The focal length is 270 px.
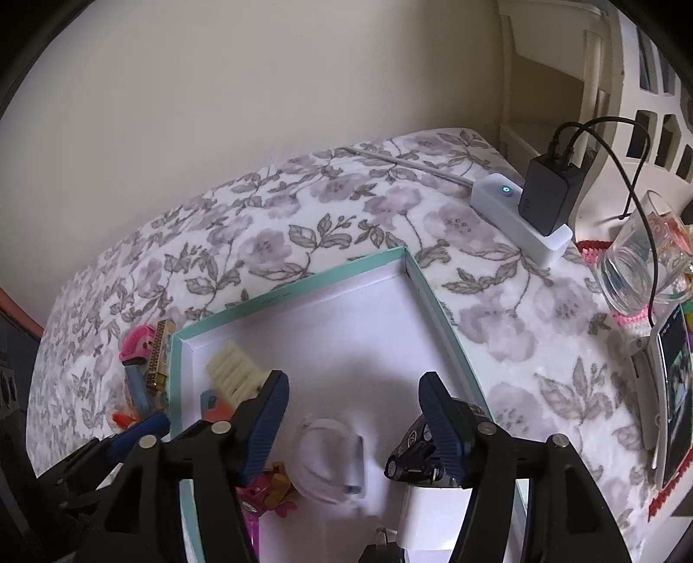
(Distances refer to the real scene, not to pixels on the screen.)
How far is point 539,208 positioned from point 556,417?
170 mm

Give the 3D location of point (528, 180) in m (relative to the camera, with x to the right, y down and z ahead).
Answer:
(0.149, -0.104, 0.169)

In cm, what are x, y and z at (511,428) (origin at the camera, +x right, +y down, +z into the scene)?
(11.1, 8.6, 14.7)

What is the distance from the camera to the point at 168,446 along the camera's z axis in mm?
63

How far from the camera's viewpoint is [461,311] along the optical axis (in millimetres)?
201

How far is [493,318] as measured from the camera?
7.55 inches

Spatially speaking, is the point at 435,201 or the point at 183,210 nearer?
the point at 435,201

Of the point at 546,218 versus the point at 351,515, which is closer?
the point at 351,515

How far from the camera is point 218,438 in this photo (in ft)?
0.223

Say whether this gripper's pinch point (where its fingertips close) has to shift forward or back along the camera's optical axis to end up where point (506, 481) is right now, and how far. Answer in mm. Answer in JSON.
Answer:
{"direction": "back", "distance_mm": 80}

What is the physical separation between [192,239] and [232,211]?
0.235 feet

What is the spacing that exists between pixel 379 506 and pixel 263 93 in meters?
0.515

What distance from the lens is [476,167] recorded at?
29.6 centimetres

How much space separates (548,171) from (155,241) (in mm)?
552

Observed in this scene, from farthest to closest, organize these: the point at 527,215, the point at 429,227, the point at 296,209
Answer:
the point at 296,209, the point at 429,227, the point at 527,215

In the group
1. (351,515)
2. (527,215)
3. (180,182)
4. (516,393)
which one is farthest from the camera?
(180,182)

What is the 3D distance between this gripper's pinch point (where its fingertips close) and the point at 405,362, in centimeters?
7.1

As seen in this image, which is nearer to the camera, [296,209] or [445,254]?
[445,254]

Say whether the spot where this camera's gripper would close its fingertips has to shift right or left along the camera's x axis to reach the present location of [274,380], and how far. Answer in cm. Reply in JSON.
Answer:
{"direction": "left", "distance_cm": 3.3}

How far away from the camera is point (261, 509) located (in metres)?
0.129

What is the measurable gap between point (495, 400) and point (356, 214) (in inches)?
9.05

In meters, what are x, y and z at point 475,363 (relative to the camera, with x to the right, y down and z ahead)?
(0.092, 0.043, 0.178)

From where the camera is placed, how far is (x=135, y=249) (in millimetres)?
388

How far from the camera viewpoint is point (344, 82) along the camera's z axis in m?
0.306

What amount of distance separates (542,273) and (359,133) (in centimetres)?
35.2

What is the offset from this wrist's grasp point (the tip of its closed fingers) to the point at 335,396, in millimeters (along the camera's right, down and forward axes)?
(-12, 30, 56)

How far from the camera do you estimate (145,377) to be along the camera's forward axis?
0.224 meters
